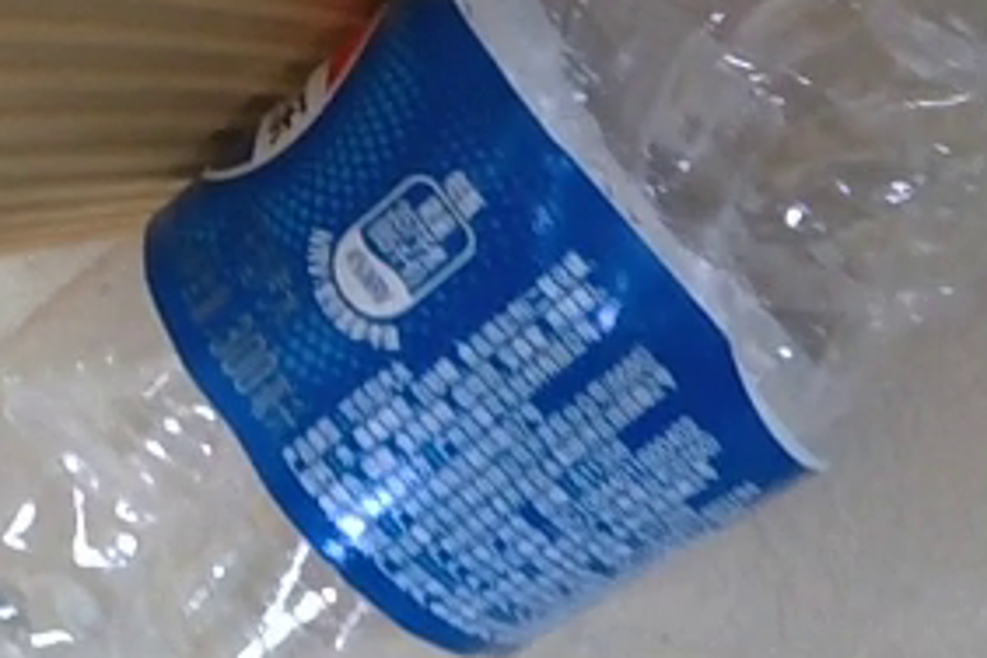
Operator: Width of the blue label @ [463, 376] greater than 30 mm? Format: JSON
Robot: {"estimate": true}
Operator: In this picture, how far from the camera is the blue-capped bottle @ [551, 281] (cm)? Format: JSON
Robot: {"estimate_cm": 11.8}
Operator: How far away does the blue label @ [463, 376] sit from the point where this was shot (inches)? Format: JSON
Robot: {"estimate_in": 4.7}
